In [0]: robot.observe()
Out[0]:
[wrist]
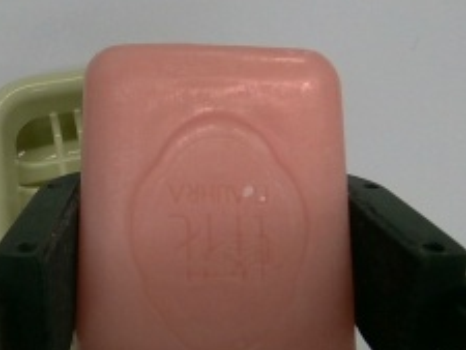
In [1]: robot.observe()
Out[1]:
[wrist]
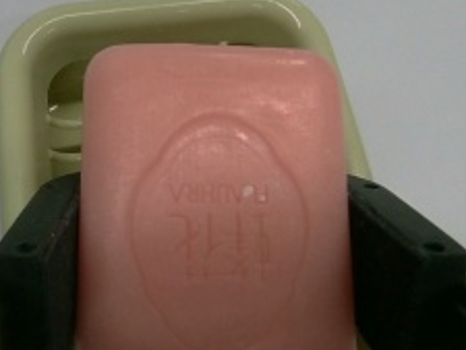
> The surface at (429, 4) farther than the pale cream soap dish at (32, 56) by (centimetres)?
7.0 centimeters.
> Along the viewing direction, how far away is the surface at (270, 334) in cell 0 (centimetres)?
8.0 centimeters.
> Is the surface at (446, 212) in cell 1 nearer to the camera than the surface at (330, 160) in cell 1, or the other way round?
The surface at (330, 160) in cell 1.
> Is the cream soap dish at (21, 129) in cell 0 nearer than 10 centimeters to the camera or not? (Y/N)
N.
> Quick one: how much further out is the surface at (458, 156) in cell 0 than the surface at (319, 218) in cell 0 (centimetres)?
12.5 centimeters.
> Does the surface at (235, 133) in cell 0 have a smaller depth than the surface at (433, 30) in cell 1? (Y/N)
Y.
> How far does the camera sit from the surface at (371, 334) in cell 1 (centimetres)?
8.3 centimeters.
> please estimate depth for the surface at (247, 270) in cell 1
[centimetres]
7.8 centimeters.
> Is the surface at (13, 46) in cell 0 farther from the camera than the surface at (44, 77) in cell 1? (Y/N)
Y.
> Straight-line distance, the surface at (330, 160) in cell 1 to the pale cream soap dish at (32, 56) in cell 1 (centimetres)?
7.3 centimeters.
